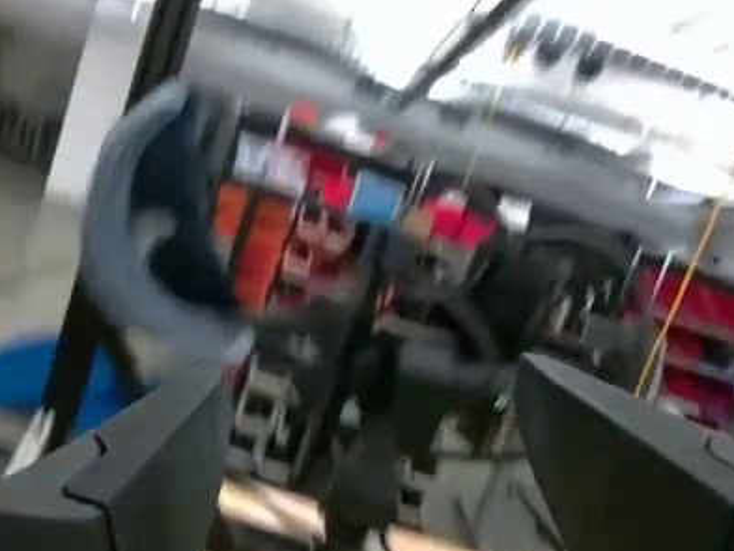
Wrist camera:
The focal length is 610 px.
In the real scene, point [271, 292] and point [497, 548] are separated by 163 centimetres, point to point.
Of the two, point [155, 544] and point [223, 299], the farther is point [223, 299].
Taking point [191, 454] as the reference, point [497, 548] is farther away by 285 centimetres.
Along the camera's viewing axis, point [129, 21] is 502 centimetres out.
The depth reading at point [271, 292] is 277 centimetres.
